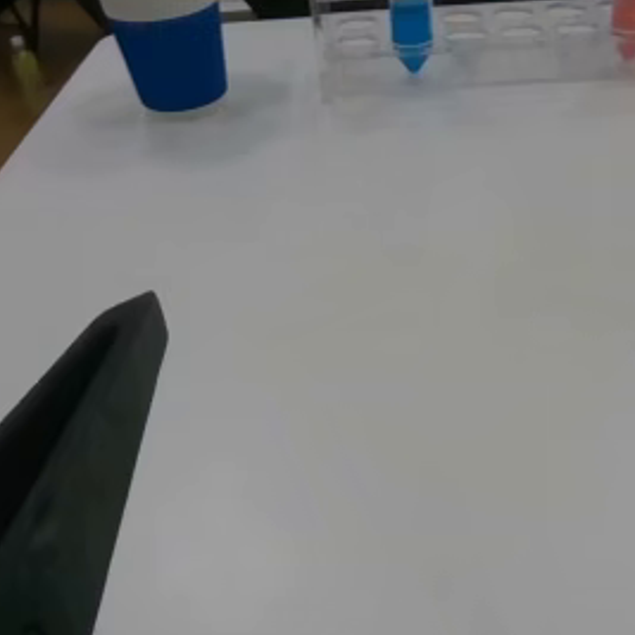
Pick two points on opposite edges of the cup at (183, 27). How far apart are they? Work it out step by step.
Actual size: about 6.3 cm
Opposite edges: (116, 34), (220, 24)
Apparent size = sqrt((220 - 116)^2 + (34 - 24)^2) = 104 px
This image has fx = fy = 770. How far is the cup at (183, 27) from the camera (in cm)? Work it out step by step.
Distance = focal length * actual size / apparent size = 770 * 6.3 / 104 = 46.6 cm
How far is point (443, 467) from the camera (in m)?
0.283
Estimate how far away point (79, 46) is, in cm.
266.6
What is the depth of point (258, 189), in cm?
43.6
